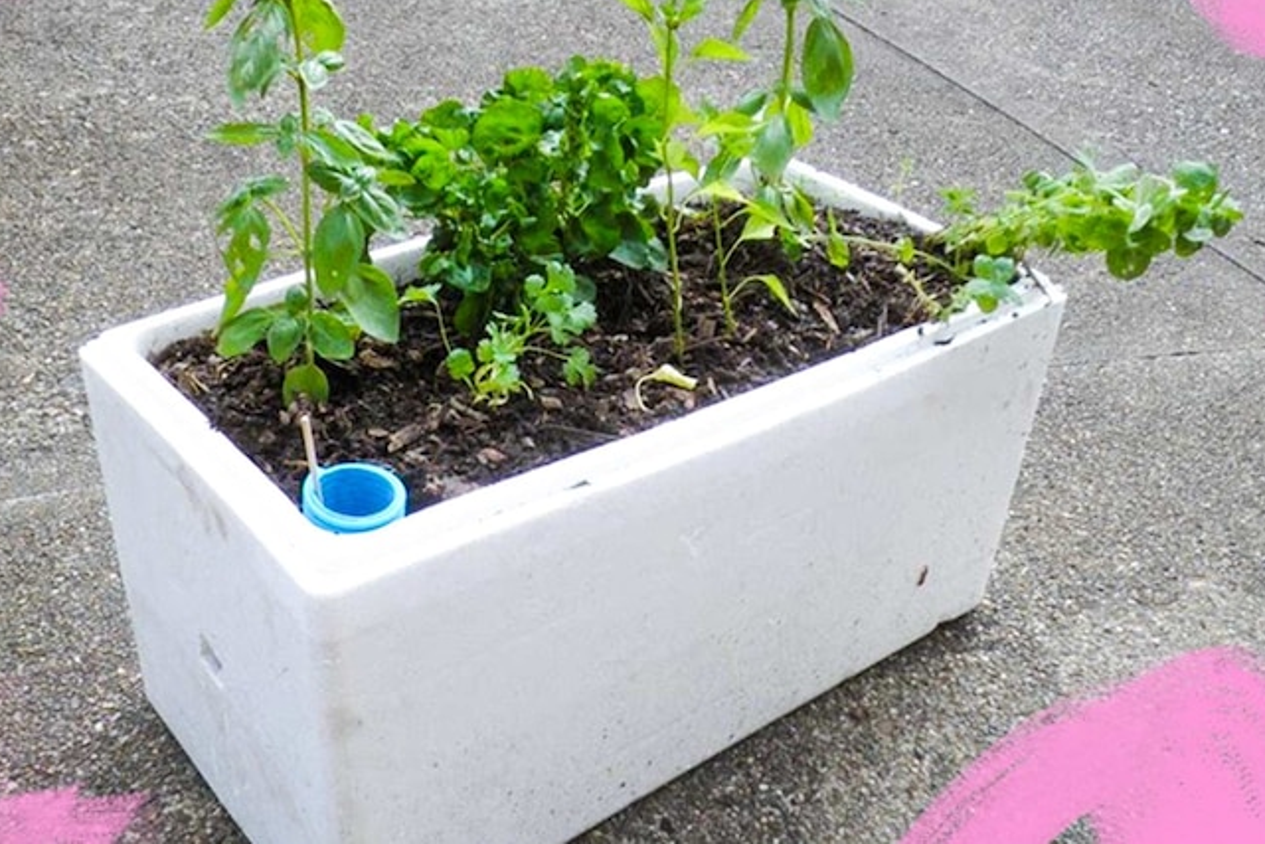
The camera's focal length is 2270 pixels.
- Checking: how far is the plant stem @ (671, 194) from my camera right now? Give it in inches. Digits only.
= 71.6
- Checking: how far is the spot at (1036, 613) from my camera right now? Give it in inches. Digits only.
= 81.1
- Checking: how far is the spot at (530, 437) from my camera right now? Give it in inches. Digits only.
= 67.1
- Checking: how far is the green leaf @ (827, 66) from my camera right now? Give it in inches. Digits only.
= 68.7
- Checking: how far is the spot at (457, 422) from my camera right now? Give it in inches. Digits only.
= 67.3
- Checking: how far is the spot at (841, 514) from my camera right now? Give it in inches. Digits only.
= 71.0
